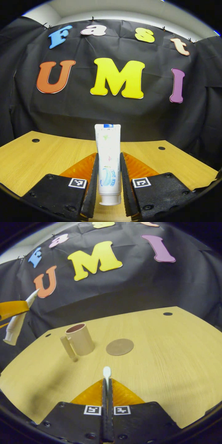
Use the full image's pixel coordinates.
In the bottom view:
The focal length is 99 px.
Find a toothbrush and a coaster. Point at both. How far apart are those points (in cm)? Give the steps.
Toothbrush: at (107, 372), depth ≈ 14.6 cm
Coaster: at (119, 346), depth ≈ 32.1 cm
Offset across the image ≈ 4.5 cm
Depth offset = 32.1 − 14.6 = 17.5 cm
Total distance = √(offset across the image² + depth offset²) = √(4.5² + 17.5²) = 18.1 cm
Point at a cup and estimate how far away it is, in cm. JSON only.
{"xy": [79, 339], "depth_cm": 29.8}
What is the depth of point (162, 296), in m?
0.506
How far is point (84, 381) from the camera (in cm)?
21.9
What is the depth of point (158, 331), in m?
0.340
